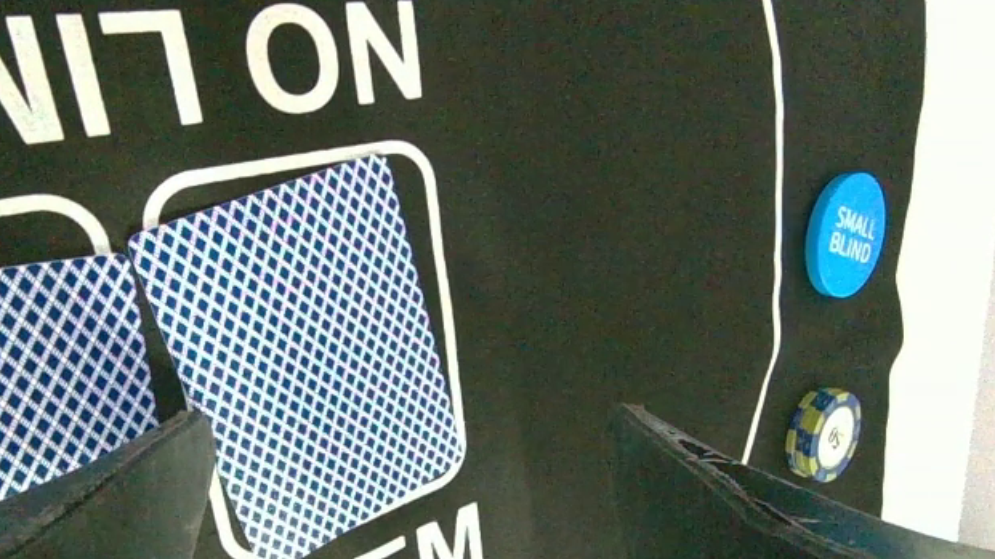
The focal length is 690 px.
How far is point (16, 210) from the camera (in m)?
0.127
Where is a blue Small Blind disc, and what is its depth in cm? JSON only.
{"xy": [845, 234], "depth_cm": 27.4}
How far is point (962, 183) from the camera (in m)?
0.331
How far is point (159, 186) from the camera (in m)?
0.140
